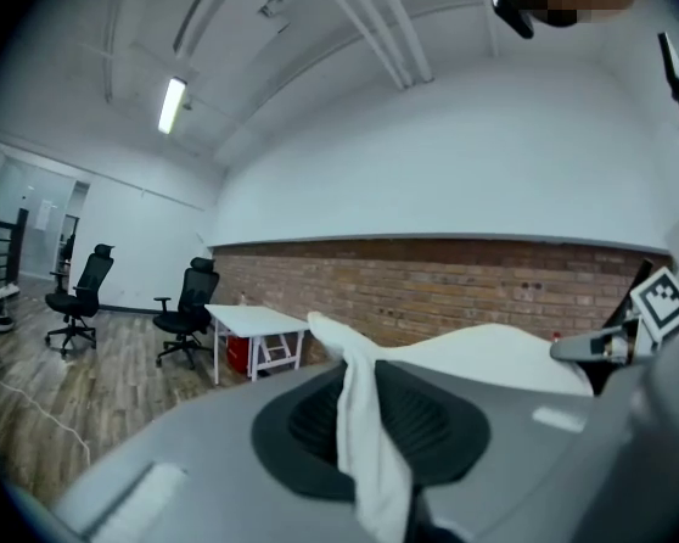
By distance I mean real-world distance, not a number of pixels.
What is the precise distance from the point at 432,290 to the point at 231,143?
3732mm

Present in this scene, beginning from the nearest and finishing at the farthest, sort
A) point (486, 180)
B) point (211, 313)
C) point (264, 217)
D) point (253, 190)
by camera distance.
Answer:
point (486, 180) < point (211, 313) < point (264, 217) < point (253, 190)

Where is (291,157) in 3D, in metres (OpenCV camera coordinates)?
(-0.561, -1.272, 1.861)

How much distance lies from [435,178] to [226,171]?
4.261 metres

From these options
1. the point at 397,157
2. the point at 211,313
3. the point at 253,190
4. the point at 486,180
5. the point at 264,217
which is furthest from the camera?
the point at 253,190

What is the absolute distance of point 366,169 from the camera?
1197 mm

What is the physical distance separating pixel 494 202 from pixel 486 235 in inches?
6.88

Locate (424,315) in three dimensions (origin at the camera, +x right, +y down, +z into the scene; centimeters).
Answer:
(47.6, 25.5, 95.4)

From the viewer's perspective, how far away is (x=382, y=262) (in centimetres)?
116.6

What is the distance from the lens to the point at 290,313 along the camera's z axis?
1.633 meters

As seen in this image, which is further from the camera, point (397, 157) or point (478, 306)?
point (397, 157)

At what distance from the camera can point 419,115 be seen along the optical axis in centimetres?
99.9

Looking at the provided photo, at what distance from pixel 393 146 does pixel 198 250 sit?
384.3 centimetres

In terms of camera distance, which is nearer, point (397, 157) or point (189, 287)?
point (397, 157)

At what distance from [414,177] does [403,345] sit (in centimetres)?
101.2

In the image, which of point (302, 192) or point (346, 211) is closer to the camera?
point (346, 211)

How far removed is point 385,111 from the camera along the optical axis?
1.186 metres

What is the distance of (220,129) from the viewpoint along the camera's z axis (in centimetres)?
227.5

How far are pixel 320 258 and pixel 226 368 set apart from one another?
1628mm

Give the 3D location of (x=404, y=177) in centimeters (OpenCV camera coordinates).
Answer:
(39.0, -58.5, 100.9)

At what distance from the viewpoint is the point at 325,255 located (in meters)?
1.480

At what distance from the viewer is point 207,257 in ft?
11.061

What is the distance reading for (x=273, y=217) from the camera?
6.018 ft
